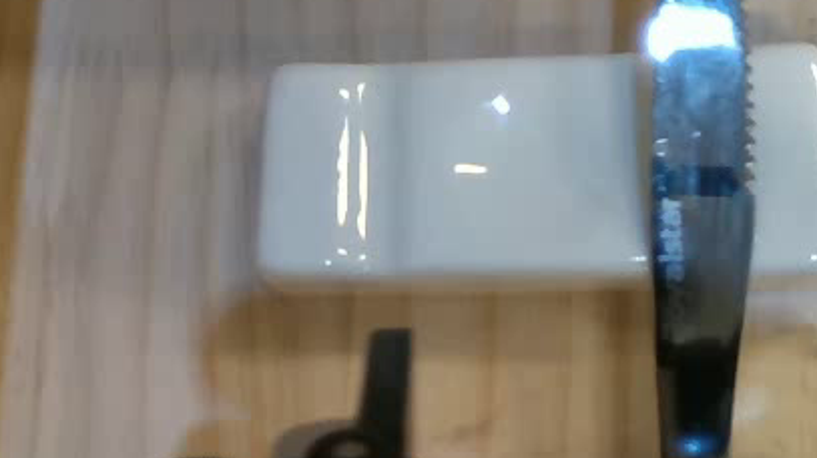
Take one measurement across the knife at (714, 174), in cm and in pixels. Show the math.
Real size ≈ 1.7 cm
Edges: (650, 176), (749, 173)
Size in pixels = √((749 − 650)² + (176 − 173)²) = 99 px
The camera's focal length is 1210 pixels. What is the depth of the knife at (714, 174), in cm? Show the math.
Distance from the camera = focal length × real size / size in pixels = 1210 × 1.7 / 99 = 20.8 cm
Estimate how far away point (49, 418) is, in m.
0.247
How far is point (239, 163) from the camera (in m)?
0.251
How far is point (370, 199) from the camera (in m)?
0.226
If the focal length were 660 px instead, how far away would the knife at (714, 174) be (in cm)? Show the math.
Distance from the camera = focal length × real size / size in pixels = 660 × 1.7 / 99 = 11.3 cm
